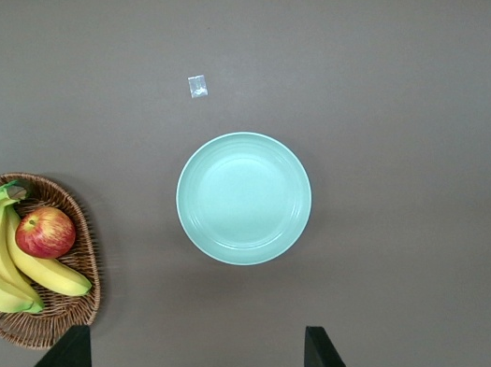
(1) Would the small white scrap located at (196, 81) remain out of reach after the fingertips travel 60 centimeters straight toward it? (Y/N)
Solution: N
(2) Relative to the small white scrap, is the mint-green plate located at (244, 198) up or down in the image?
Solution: Down
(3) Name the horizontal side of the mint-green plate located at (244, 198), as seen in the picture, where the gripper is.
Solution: Left
